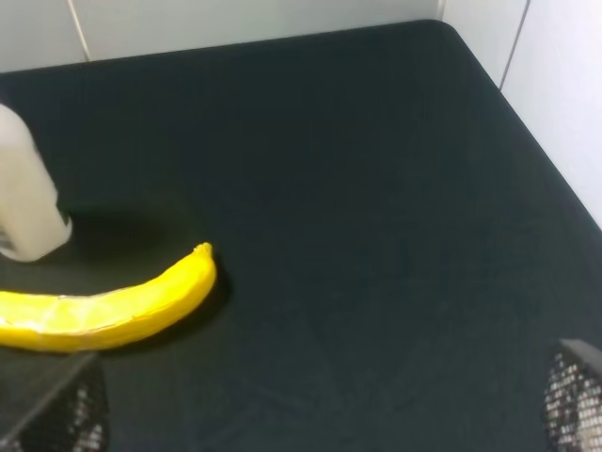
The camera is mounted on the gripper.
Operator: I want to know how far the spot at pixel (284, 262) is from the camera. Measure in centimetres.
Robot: 45.6 cm
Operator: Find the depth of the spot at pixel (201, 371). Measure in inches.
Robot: 15.5 in
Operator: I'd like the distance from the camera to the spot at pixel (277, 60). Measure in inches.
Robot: 25.6 in
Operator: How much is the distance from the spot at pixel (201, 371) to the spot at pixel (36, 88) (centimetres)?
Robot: 38.3 cm
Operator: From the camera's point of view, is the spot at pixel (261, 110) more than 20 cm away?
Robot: yes
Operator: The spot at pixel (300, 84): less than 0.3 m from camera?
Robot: no
